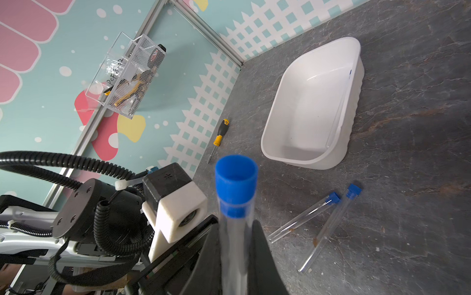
The TCP must translate sideways to align with the tubbed test tube seen at (354, 191), by 7.3 inches right.
The depth of the white tub seen at (309, 122) is 14.8 inches.
To be level with the tubbed test tube seen at (354, 191), the gripper must still advance 5.2 inches.
In the left-right direction, the white tub seen at (309, 122) is displaced from the claw by 6.9 inches right.
